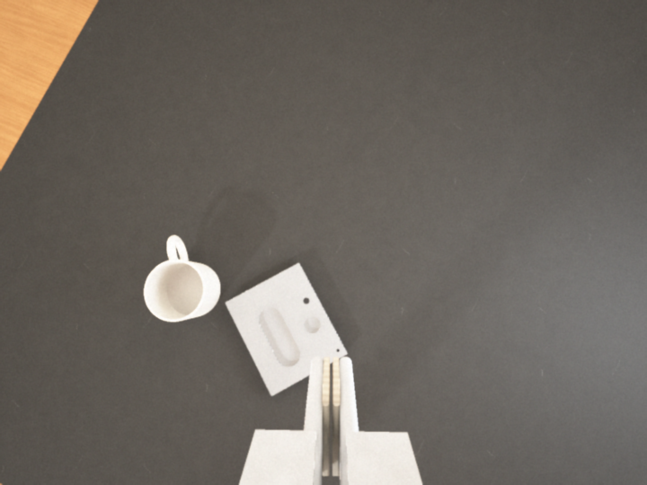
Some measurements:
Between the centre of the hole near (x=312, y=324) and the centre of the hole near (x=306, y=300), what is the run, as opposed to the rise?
3.3 cm.
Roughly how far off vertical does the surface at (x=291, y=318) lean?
90 degrees.
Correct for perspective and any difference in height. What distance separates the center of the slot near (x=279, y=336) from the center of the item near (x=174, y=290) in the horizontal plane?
14.0 cm.
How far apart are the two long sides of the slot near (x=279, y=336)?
3.2 cm.
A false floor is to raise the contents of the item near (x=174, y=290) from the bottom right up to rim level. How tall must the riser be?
5.6 cm.
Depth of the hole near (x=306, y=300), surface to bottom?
1.2 cm.
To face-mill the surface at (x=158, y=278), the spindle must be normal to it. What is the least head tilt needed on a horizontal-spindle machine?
0 degrees.
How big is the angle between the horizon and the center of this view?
83 degrees.
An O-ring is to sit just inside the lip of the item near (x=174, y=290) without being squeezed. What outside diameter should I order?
7.2 cm.
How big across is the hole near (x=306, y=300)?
0.9 cm.
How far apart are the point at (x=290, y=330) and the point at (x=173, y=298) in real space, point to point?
17.1 cm.
